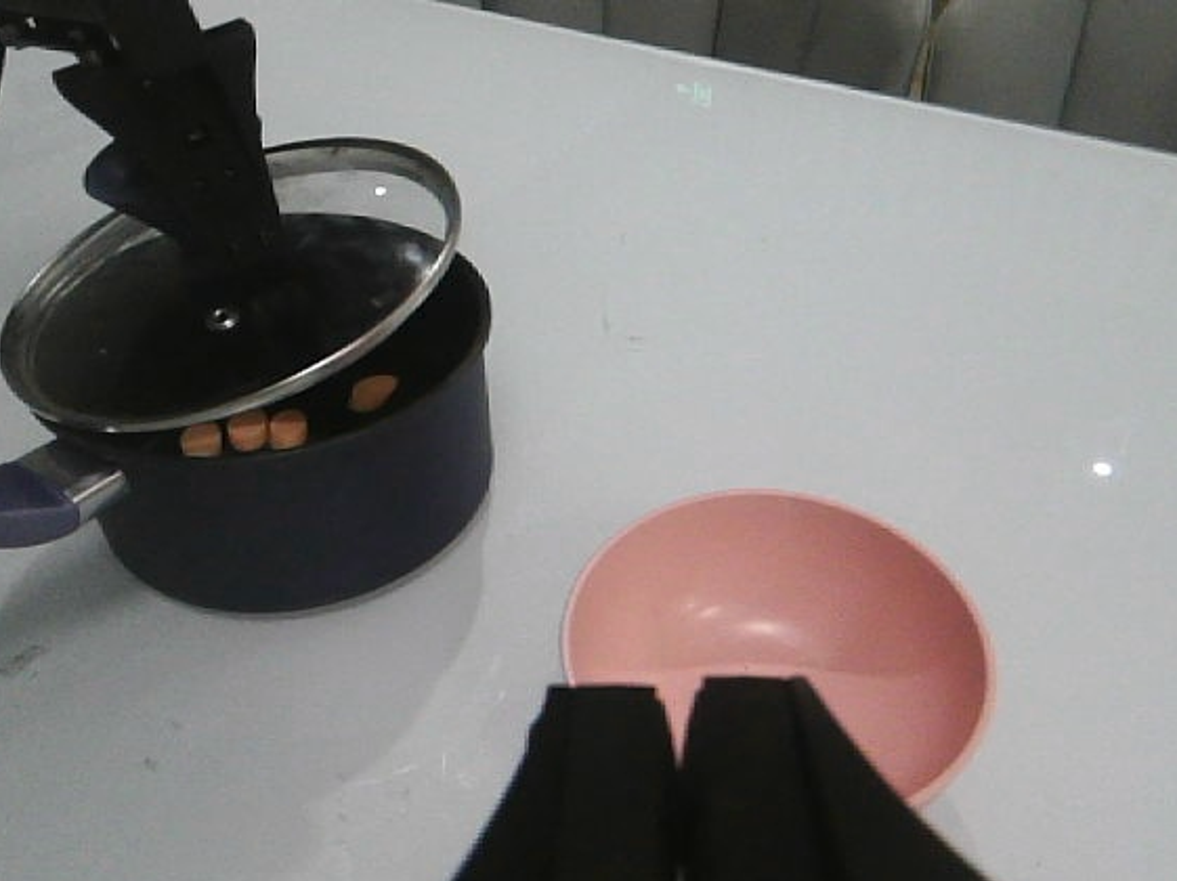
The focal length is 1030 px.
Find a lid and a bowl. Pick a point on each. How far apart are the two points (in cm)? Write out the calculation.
Lid: at (108, 347), depth ≈ 38.7 cm
Bowl: at (737, 582), depth ≈ 39.3 cm
Gap in the image plane ≈ 25.1 cm
Depth gap = 39.3 − 38.7 = 0.6 cm
Straight-line distance = √(gap in the image plane² + depth gap²) = √(25.1² + 0.6²) = 25.1 cm
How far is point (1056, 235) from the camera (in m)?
0.66
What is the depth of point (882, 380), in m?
0.53
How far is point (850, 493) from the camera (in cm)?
46.7
